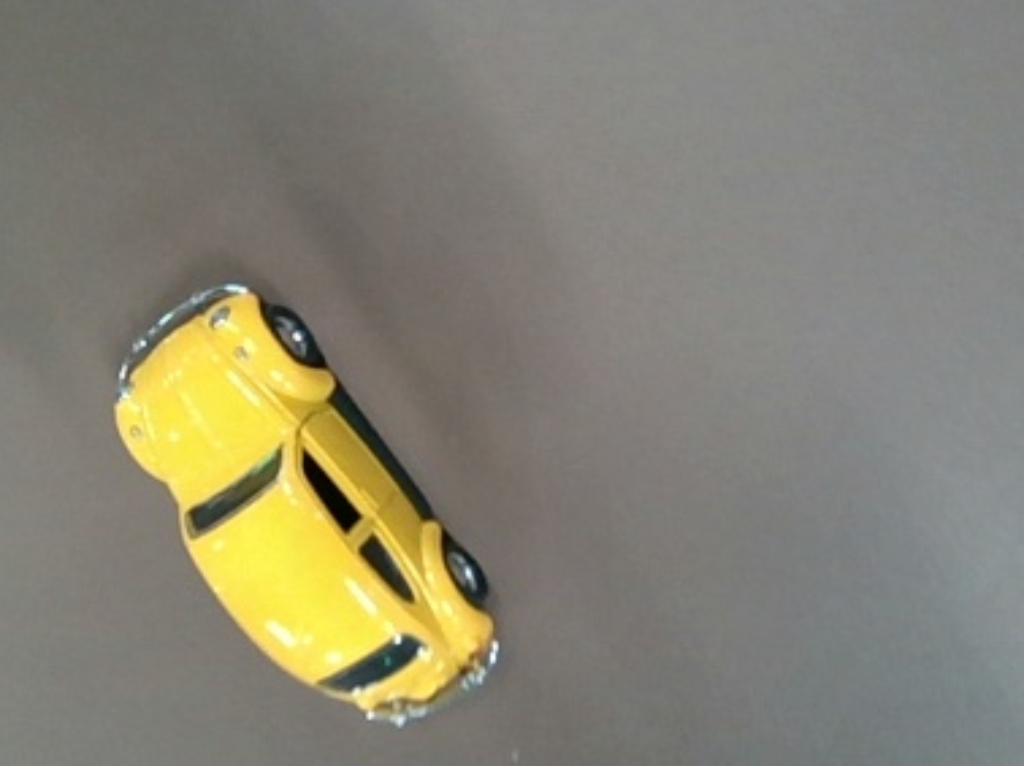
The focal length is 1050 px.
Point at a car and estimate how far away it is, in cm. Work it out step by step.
Location: (312, 537)
Edges: (206, 581), (388, 450)
Apparent size = sqrt((388 - 206)^2 + (581 - 450)^2) = 224 px
Actual size: about 5.0 cm
Depth = focal length * actual size / apparent size = 1050 * 5.0 / 224 = 23.4 cm
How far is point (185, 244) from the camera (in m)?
0.239
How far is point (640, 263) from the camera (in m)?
0.219
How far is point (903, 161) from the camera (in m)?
0.202
